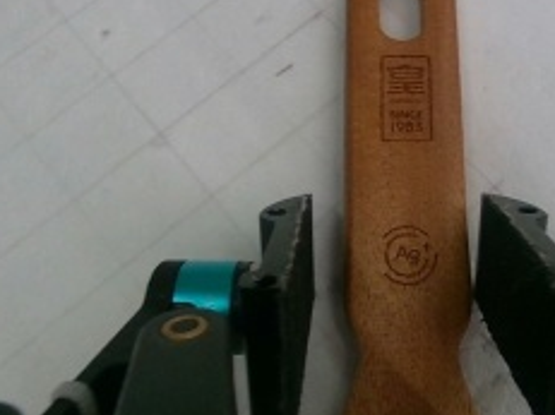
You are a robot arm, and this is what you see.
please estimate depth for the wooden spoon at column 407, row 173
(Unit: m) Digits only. 0.103
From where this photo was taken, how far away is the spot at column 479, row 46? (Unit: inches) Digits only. 4.7
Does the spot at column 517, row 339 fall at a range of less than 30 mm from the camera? no
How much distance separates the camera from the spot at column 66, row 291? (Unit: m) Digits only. 0.116
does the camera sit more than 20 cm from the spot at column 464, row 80 no
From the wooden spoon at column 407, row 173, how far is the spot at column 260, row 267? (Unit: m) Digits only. 0.043
